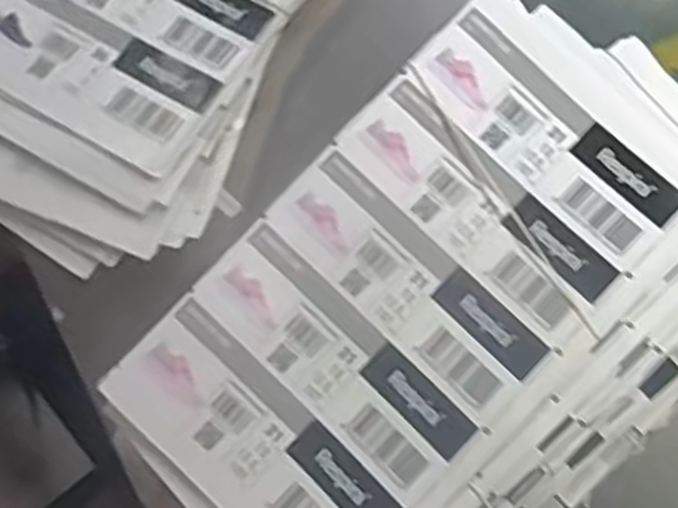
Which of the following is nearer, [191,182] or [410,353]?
[410,353]

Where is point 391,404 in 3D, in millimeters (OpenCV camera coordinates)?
(22, 62, 380)

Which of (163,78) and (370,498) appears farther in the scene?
(163,78)

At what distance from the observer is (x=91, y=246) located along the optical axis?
45.6 cm

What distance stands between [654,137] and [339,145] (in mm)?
137

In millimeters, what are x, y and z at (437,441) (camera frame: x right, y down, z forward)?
(40, 76, 369)

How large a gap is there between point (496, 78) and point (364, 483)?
180 millimetres

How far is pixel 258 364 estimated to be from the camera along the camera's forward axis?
396 millimetres

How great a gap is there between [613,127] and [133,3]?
241 mm

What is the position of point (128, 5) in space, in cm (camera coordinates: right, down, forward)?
(-9.7, -12.0, 47.3)

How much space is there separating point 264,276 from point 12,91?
163mm

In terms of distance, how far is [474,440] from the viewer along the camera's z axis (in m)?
0.364

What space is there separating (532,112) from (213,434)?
190mm

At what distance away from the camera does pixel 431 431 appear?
37.2cm

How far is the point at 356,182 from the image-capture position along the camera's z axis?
1.301 ft

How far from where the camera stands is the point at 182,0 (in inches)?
18.36

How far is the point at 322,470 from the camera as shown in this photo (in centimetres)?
38.3

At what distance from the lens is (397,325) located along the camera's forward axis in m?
0.386

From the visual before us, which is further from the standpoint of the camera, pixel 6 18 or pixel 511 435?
pixel 6 18

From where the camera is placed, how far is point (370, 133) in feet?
1.306

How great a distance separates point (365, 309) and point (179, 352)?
79 mm
